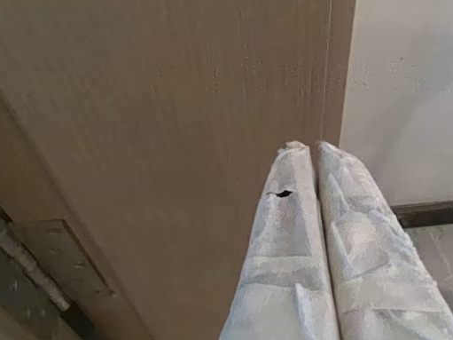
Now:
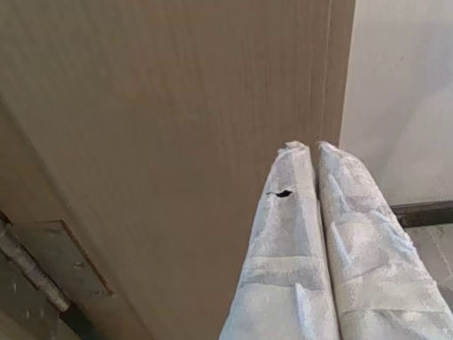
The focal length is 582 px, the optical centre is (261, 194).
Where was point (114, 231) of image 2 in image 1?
[115, 230]
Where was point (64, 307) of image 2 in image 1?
[65, 306]
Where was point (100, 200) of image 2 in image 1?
[101, 199]
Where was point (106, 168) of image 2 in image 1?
[107, 167]
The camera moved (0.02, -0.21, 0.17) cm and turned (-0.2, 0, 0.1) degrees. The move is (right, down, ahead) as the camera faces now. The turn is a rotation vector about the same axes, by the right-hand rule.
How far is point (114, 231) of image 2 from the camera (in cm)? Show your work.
Match in image 1: (115, 230)
Lens distortion: small
With the camera's turn undone = (115, 230) rotated by (0.2, 0, -0.1) degrees = (115, 228)
Shift in y = 228 - 231 = -3 px, too small to triangulate
Depth ≈ 44.6 cm
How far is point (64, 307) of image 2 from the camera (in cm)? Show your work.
Match in image 1: (65, 306)
Lens distortion: small
With the camera's turn undone = (65, 306) rotated by (0.2, 0, -0.1) degrees = (65, 304)
Shift in y = 304 - 307 = -3 px, too small to triangulate
Depth ≈ 57.1 cm
